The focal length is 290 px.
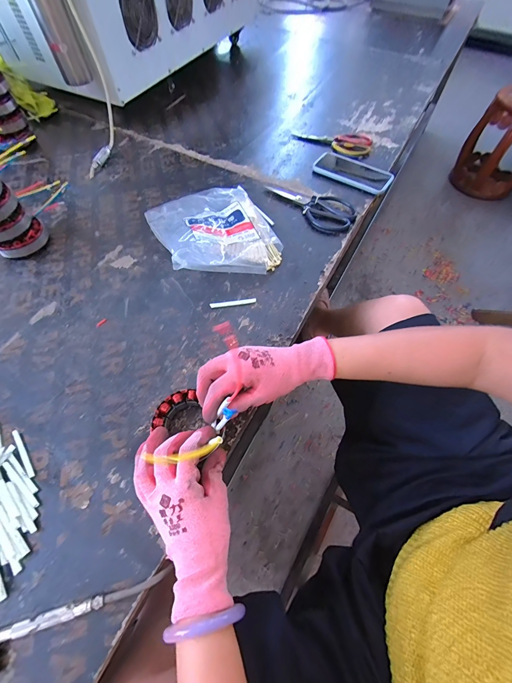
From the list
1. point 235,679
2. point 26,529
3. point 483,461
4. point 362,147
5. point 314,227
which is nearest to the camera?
point 235,679

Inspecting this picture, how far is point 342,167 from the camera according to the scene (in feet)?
2.128

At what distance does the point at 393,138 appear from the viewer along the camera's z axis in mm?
727

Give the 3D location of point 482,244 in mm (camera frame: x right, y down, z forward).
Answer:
(1053, -451, 1335)

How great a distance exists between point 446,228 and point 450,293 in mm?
403

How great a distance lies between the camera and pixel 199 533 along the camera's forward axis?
0.861 feet

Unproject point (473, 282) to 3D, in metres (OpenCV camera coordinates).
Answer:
(0.906, -0.248, 1.198)

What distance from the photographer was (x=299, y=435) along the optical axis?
3.006 ft

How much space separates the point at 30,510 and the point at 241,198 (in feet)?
1.926

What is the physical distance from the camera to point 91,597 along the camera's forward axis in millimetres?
275

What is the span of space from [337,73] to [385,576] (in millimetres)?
1443

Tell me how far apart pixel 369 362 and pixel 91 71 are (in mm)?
857

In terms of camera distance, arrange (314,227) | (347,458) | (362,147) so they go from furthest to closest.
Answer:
(362,147), (314,227), (347,458)

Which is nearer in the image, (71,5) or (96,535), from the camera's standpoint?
(96,535)

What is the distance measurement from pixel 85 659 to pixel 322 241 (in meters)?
0.618

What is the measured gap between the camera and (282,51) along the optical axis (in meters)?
1.171

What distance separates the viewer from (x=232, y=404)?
330 millimetres

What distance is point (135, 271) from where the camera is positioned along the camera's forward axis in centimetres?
49.8

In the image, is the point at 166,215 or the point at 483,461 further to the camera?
the point at 166,215

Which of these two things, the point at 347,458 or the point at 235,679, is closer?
the point at 235,679

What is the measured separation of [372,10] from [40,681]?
6.572 feet

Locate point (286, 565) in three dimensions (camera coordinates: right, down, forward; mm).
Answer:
(78, 572, 735)

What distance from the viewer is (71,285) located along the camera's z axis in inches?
18.95
